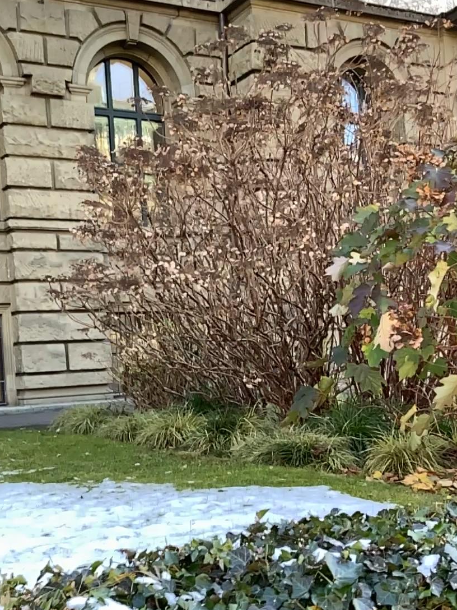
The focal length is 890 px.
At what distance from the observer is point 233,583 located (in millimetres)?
1920

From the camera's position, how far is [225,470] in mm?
4718

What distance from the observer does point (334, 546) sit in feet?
6.93

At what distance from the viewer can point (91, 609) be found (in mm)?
1796

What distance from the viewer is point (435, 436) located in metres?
4.42

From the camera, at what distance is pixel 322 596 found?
186 centimetres

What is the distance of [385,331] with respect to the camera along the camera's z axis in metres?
3.78

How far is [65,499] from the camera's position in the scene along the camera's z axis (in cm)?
400
